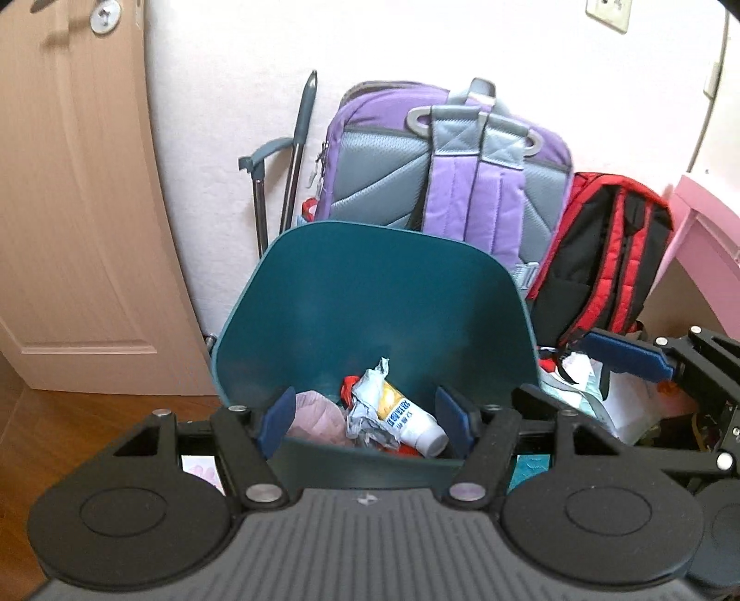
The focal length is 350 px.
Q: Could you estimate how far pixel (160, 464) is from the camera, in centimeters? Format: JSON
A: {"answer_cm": 6.1}
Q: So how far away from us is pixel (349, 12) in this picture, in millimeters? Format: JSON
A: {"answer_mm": 360}
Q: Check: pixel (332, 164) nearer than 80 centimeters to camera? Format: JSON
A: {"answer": true}
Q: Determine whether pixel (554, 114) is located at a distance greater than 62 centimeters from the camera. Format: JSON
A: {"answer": false}
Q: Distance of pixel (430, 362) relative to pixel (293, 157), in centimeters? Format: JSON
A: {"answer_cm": 36.3}
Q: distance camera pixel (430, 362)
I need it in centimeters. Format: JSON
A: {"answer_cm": 42.6}
